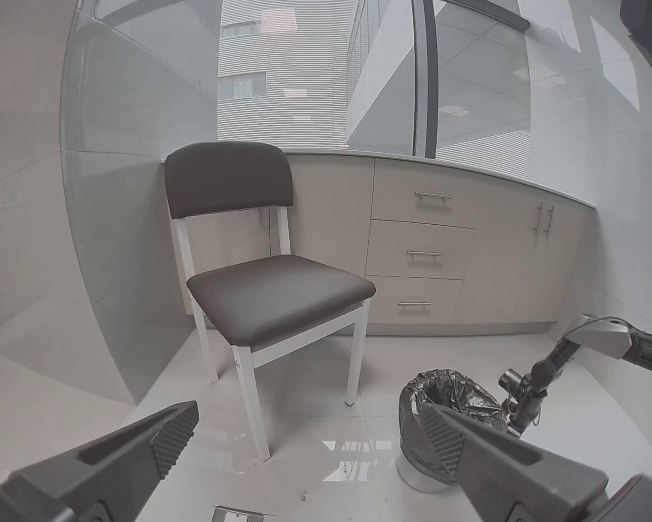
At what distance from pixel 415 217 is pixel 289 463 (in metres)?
0.91

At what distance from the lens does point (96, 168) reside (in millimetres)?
452

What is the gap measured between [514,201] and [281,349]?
1.07m

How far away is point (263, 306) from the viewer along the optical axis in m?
0.43

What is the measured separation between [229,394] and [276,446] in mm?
266

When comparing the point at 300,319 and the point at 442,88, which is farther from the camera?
the point at 442,88

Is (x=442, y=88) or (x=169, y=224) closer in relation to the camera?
(x=169, y=224)

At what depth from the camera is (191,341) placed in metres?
0.97

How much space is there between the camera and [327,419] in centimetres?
65.1

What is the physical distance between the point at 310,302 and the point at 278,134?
4.102 ft

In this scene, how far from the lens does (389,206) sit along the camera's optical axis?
2.869 ft

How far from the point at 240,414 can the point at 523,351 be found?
1363mm

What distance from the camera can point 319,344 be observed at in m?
1.04

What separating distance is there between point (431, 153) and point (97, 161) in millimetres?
1428

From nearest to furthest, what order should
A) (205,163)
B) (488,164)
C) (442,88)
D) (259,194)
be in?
1. (205,163)
2. (259,194)
3. (442,88)
4. (488,164)

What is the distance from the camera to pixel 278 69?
47.97 inches

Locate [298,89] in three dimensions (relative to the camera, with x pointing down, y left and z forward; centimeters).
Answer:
(-101.9, 14.1, 126.3)

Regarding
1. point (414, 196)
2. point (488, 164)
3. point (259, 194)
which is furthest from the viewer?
point (488, 164)

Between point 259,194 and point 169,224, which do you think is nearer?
point 259,194

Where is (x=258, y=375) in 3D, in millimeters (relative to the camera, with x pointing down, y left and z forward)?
(431, 254, 821)

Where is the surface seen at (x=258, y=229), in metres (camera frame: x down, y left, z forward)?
(-0.122, 0.252, 0.887)

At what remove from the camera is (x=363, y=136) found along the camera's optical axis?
135.3cm

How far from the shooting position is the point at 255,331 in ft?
1.21
